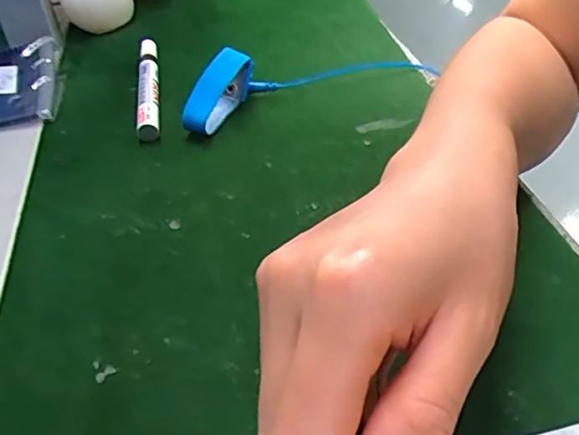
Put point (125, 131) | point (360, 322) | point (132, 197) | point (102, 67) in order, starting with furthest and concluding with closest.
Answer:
1. point (102, 67)
2. point (125, 131)
3. point (132, 197)
4. point (360, 322)

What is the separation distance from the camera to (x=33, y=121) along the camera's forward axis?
0.393m

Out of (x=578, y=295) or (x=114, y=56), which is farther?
(x=114, y=56)

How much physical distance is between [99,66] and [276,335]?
39.4 cm

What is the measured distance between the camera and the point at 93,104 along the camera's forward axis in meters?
0.415

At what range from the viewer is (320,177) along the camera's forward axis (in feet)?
1.133

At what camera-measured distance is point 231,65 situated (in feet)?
1.230

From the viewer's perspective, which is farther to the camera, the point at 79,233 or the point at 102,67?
the point at 102,67

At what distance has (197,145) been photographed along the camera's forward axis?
1.230ft

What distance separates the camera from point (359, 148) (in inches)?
14.33

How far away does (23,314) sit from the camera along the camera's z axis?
0.265 metres

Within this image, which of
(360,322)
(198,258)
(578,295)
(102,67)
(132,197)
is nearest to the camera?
(360,322)

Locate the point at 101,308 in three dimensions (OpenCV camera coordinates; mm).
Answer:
(-93, 45, 269)

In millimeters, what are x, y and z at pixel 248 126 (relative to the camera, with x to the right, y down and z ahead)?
(-29, -65, 387)

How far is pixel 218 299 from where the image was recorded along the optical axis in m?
0.272

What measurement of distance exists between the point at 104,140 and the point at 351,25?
0.871ft

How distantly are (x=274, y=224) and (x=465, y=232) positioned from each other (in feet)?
0.546

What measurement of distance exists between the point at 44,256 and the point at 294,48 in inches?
11.59

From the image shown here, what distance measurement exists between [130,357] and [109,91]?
0.254 m

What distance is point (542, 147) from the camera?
322 mm

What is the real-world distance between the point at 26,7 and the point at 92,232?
266mm

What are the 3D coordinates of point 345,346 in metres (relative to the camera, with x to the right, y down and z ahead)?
(0.014, 0.032, 0.135)

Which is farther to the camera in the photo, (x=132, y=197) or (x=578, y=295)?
(x=132, y=197)
